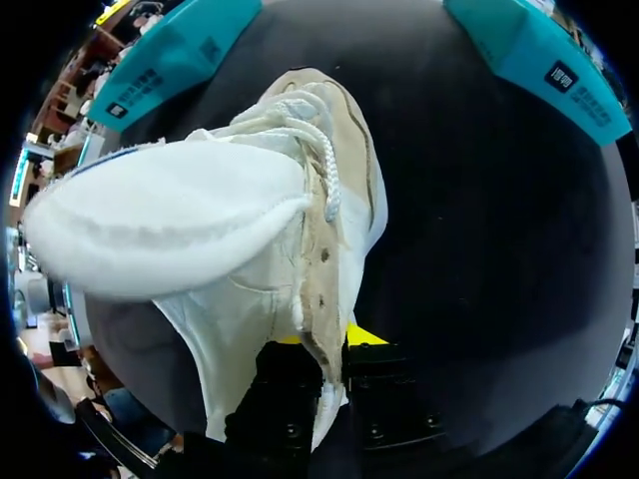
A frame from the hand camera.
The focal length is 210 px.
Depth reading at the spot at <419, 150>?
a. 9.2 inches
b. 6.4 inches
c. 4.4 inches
b

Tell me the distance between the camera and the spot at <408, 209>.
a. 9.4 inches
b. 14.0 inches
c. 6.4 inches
c

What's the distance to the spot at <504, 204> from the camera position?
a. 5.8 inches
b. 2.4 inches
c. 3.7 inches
a

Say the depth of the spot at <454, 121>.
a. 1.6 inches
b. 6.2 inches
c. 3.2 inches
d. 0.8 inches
b

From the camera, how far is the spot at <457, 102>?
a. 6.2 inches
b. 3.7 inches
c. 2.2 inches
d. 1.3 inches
a

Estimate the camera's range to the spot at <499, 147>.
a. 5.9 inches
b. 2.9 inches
a

